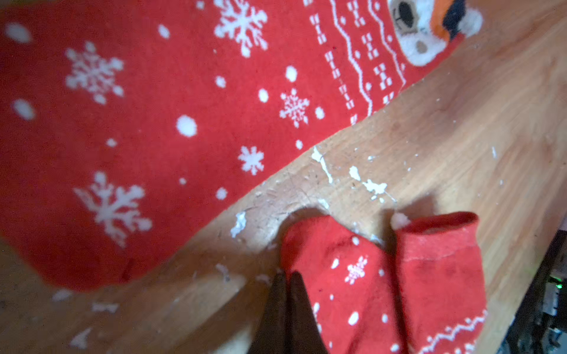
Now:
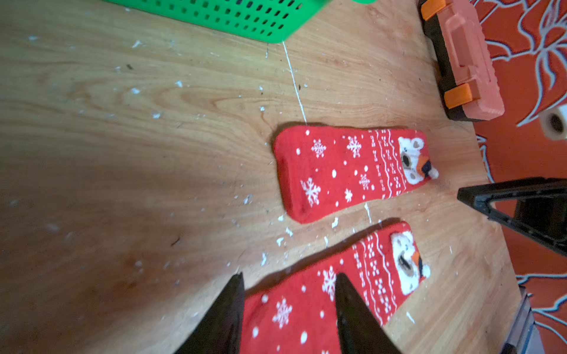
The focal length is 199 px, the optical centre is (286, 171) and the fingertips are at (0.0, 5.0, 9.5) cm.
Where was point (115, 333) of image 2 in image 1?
out of view
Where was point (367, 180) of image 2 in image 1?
[301, 103]
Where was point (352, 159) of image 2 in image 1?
[241, 64]
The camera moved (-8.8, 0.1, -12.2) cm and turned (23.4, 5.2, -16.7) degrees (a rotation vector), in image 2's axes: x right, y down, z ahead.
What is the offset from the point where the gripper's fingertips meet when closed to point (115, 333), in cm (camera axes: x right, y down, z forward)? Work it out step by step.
Match in image 1: out of view, so can't triangulate
Depth: about 10.1 cm
Right of the camera: about -8.7 cm
Down from the camera: about 7.7 cm
From the fingertips = (right, down, depth) - fingertips = (-8.7, 7.7, 10.1) - (0.0, 5.0, 9.5) = (-8.7, 2.7, 0.6) cm
Would the fingertips close on that exact spot? no
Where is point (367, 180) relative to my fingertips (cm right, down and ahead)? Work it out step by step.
Match in image 1: (301, 103)
Lens distortion: small
Without the rotation = (301, 103) rotated by (-23.4, -5.2, 16.7) degrees = (289, 190)
Disparity in x = 289 - 367 = -78 px
Pixels from centre = 289 - 286 = 3 px
Depth = (focal length * move right - pixels from centre * move ahead) / disparity = (199 * (-8.8) - 3 * (-12.2)) / (-78) = (-1751.2 - (-36.6)) / (-78) = -1714.6 / (-78) = 22.0 cm
Right of the camera = (x - centre x) * depth / focal length = (367 - 286) * 22.0 / 199 = 9.0 cm
Down from the camera = (y - centre y) * depth / focal length = (180 - 171) * 22.0 / 199 = 1.0 cm
From the fingertips = (right, down, depth) - fingertips = (9.0, 1.0, 22.0) - (0.0, 5.0, 9.5) = (9.0, -4.0, 12.5) cm
Would the fingertips close on that exact spot? no
